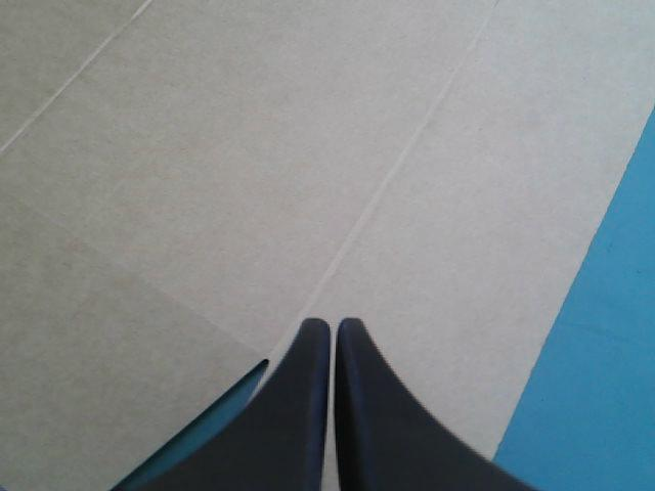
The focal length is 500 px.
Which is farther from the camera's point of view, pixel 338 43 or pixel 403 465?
pixel 338 43

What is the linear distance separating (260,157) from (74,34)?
13.9 centimetres

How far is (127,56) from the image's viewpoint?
0.290 m

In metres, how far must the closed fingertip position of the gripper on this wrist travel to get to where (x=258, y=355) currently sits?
0.114

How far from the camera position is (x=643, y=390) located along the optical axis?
220 mm

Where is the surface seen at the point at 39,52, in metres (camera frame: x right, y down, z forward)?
(-0.164, -0.097, 0.292)

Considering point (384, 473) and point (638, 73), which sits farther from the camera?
point (638, 73)

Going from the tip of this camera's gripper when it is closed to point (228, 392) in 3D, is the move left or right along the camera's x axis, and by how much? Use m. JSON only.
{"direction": "left", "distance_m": 0.044}

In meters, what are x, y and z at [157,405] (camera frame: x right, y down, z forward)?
(-0.073, 0.080, 0.221)

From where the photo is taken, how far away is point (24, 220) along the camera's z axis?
25.5cm

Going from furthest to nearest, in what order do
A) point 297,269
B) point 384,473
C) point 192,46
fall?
point 192,46, point 297,269, point 384,473

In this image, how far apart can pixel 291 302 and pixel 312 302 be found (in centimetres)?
1.0

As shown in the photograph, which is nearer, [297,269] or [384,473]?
[384,473]

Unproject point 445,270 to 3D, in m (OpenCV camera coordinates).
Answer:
(0.057, 0.023, 0.240)

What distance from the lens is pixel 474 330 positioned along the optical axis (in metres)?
0.230

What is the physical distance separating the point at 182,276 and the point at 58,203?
0.253 ft

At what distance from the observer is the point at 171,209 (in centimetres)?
25.5

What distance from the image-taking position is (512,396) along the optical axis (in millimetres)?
220

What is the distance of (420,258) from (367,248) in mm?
25

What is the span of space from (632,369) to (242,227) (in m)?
0.188

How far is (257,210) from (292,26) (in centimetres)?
11.6

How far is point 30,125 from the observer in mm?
275

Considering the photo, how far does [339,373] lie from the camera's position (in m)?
0.099

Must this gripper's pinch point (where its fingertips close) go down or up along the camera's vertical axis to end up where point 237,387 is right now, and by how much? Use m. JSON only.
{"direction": "down", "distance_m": 0.041}

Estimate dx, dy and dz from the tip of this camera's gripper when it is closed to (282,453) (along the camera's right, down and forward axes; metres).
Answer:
(-0.007, -0.001, -0.055)

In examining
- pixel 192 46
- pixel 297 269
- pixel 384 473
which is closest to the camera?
pixel 384 473

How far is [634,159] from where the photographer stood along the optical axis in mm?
259
